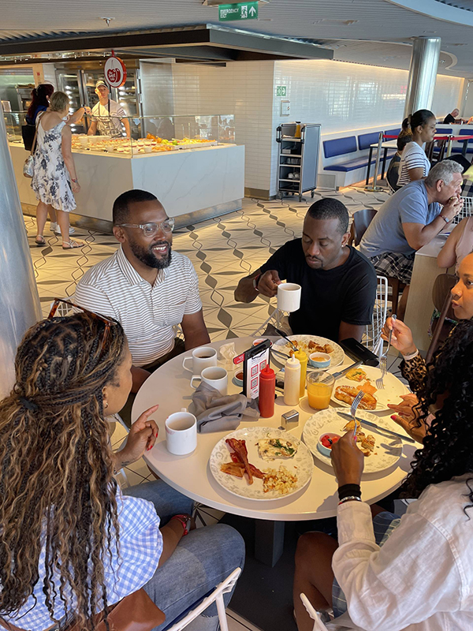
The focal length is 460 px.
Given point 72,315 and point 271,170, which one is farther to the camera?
point 271,170

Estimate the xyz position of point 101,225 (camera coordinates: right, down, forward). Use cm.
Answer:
(-198, -131, 671)

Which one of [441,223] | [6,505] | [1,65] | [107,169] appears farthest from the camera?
[1,65]

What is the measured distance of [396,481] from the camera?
52.7 inches

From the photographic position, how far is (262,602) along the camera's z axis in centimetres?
171

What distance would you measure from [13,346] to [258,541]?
1295 millimetres

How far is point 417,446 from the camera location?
148cm

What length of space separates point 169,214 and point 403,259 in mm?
3782

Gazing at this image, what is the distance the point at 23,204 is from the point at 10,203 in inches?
241

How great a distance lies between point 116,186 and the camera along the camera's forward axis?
19.6 feet

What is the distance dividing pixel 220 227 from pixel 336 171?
13.5ft

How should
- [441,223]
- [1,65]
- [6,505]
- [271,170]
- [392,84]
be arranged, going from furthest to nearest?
[392,84]
[1,65]
[271,170]
[441,223]
[6,505]

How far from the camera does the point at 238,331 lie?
12.5 feet

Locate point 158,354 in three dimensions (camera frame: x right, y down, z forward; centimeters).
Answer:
(-40, 20, 232)

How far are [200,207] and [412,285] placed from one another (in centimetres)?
421

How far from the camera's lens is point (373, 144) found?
11.4m

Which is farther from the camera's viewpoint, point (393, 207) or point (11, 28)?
point (11, 28)

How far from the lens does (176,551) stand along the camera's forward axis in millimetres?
1313

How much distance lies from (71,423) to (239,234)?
5.80 meters

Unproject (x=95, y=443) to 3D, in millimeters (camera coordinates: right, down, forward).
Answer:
(-299, 273, 977)

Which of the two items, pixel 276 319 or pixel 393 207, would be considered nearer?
pixel 276 319

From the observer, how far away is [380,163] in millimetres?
11539

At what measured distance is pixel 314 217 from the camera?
2.19m
